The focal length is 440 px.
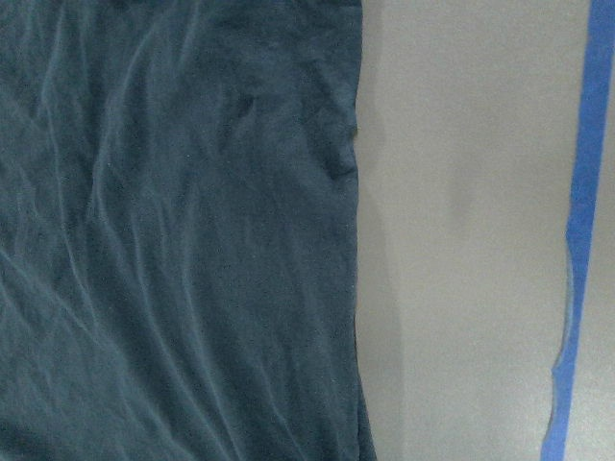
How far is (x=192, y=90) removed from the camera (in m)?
0.233

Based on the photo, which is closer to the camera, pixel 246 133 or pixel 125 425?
pixel 246 133

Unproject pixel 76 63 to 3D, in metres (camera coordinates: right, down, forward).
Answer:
(-0.136, -0.097, 0.260)

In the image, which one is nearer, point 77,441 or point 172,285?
point 172,285

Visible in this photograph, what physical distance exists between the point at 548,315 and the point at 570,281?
18mm

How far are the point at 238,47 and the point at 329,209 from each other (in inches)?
3.56

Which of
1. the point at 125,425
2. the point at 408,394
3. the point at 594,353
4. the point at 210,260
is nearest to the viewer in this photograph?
the point at 594,353

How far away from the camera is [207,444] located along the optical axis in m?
0.299

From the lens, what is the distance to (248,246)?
9.65 inches

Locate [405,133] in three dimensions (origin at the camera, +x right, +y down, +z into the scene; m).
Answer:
(0.044, -0.044, 0.202)

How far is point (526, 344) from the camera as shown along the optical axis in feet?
0.674

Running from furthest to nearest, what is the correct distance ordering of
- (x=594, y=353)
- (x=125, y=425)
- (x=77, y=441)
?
(x=77, y=441) > (x=125, y=425) > (x=594, y=353)

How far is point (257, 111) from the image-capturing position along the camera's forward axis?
0.725 feet

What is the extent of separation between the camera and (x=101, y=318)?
0.294 metres

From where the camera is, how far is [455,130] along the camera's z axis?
19.4 cm

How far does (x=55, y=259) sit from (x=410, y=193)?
24.7cm

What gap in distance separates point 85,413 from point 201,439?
4.30 inches

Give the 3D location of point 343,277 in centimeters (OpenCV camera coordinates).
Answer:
(1.8, 2.5, 22.7)

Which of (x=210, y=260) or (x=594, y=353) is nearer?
(x=594, y=353)

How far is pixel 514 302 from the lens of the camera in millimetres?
203

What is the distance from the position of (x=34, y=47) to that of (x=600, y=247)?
0.324 m

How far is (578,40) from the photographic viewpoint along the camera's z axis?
169 millimetres

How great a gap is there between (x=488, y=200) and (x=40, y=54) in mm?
270
